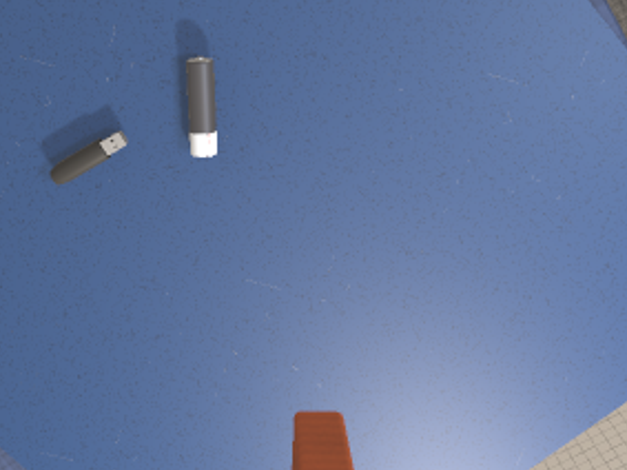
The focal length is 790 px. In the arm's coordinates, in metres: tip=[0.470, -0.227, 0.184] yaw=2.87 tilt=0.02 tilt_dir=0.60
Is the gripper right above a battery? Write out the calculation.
Battery: pixel (202, 107)
Going straight down, the gripper lands at: (192, 119)
Offset right in the image ~ 0.006 m
Offset up in the image ~ 0.007 m
Image right, in the arm's axes = (cos(yaw), sin(yaw)) = (cos(2.87), sin(2.87)) = (-0.963, 0.268)
Image up, in the arm's axes = (-sin(yaw), cos(yaw)) = (-0.268, -0.963)
Move = offset right * image right + offset up * image up = 0.006 * (-0.963, 0.268) + 0.007 * (-0.268, -0.963) = (-0.008, -0.005) m
Goal = tip + move = (0.470, -0.227) + (-0.008, -0.005) = (0.462, -0.232) m
Length of the move = sqrt((-0.008)**2 + (-0.005)**2) = 0.009 m
Lined up (within 0.02 m)? 0.009 < 0.02, so yes
